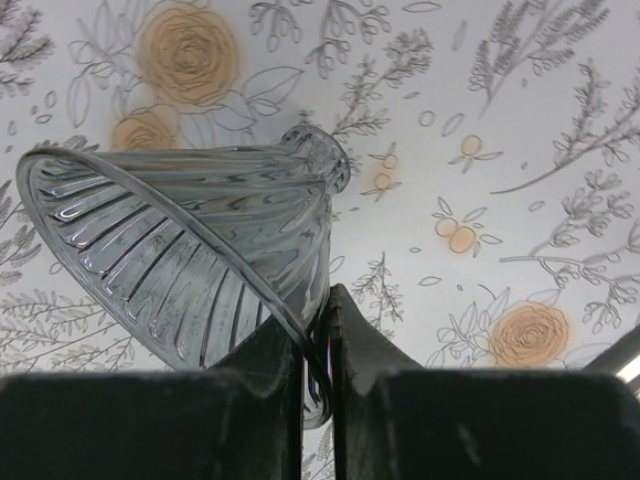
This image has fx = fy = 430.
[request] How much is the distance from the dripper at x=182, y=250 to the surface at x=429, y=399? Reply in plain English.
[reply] approx 13.7 cm
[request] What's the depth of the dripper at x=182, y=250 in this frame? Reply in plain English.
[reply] Close to 15.6 cm.
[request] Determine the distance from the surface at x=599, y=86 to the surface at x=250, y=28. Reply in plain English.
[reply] Roughly 14.3 cm in a straight line.
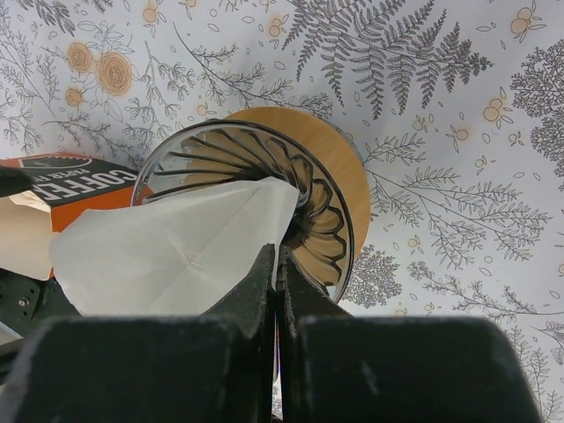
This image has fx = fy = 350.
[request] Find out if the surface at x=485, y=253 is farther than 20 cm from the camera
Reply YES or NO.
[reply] YES.
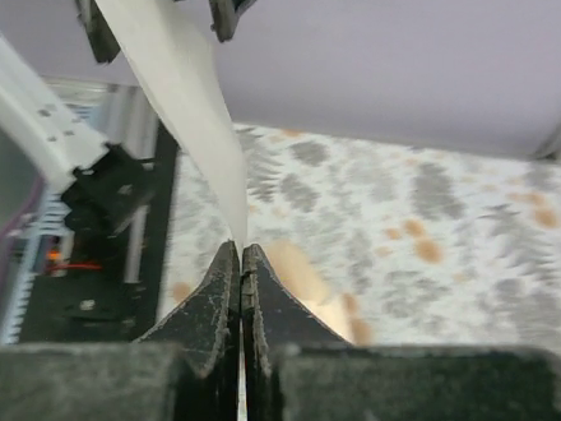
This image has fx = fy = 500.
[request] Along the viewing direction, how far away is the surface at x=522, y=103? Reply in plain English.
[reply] About 88.2 cm from the camera.
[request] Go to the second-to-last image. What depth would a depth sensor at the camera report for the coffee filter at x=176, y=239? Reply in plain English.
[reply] Its depth is about 15.7 cm.
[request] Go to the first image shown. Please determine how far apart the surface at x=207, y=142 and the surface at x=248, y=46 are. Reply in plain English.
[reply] Roughly 4.1 cm.
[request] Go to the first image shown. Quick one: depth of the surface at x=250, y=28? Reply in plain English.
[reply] Close to 16.8 cm.
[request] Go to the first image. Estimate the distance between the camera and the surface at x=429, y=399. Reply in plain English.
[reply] Roughly 3.3 cm.
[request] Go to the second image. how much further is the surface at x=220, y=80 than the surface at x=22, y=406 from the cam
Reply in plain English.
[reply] I'd say 27.4 cm.
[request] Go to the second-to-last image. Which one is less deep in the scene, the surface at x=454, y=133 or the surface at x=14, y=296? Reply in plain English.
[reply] Closer: the surface at x=454, y=133
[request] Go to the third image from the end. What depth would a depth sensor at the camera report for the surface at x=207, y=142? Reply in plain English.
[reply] Maybe 18.2 cm.
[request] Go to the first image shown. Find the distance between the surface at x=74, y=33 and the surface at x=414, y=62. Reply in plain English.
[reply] approx 13.4 cm
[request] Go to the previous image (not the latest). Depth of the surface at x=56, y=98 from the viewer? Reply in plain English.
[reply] 35.2 cm.
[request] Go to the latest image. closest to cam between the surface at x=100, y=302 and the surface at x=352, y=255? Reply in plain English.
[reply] The surface at x=100, y=302 is in front.
